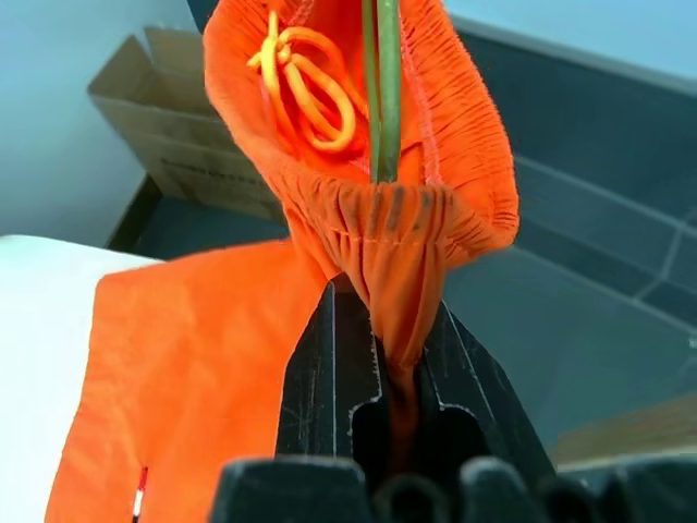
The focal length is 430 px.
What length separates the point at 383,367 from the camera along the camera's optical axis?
0.06 meters

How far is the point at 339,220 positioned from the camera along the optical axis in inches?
2.50

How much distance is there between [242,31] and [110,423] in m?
0.26

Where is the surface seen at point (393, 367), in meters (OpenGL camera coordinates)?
(0.008, -0.017, -0.067)

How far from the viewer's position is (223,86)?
0.11 metres

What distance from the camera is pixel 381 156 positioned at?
0.09m

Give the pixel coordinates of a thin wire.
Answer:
(389, 87)

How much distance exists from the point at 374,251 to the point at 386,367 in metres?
0.02

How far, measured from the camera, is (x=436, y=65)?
4.47 inches

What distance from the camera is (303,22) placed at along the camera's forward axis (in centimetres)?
12.9

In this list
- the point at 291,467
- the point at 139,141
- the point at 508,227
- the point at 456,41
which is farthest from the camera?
the point at 139,141

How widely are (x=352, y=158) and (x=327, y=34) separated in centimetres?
4.1

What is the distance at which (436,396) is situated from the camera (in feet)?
0.20

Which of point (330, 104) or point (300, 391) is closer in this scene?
point (300, 391)

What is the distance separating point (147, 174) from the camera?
3.648 feet

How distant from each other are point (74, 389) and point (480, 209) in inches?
12.26

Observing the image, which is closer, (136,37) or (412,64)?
(412,64)

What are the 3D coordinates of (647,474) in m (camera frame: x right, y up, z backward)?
(0.035, -0.024, -0.048)
